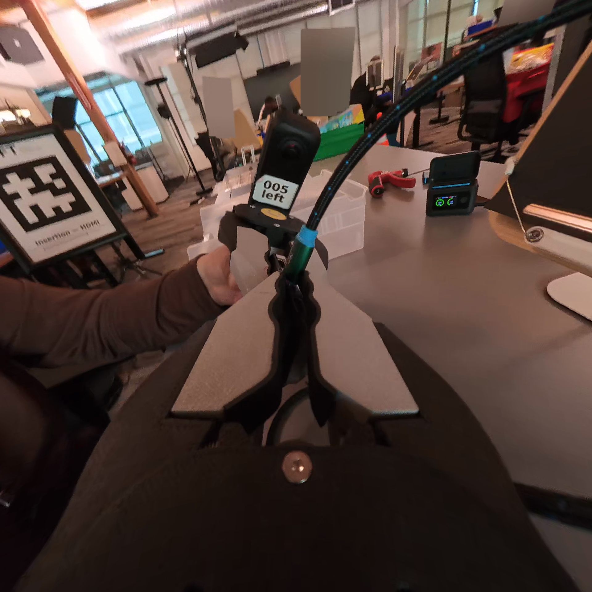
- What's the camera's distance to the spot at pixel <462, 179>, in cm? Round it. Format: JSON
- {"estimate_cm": 43}
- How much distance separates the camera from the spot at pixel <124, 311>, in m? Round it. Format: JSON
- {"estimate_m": 0.34}
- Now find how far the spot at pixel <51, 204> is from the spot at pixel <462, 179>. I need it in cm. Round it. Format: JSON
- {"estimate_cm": 94}
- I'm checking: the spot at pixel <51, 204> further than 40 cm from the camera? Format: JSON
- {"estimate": true}
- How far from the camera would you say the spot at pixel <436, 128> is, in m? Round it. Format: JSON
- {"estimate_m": 4.71}
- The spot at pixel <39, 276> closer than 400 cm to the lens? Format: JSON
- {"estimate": true}
